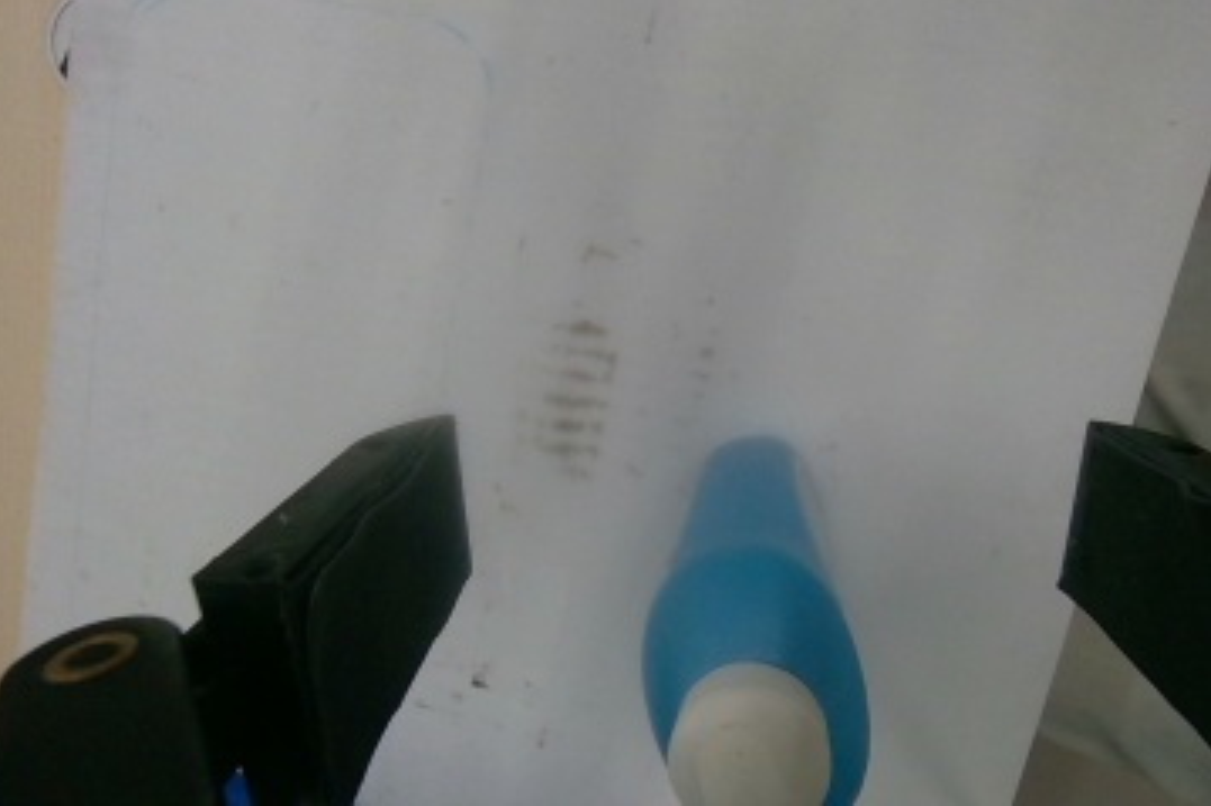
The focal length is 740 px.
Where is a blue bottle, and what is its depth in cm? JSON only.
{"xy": [753, 682], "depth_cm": 14.8}
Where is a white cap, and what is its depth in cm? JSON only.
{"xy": [747, 753], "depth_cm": 14.0}
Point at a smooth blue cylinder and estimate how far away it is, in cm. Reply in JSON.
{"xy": [743, 608], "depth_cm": 16.5}
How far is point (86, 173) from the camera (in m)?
0.34
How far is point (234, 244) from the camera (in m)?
0.34
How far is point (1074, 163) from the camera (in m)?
0.30
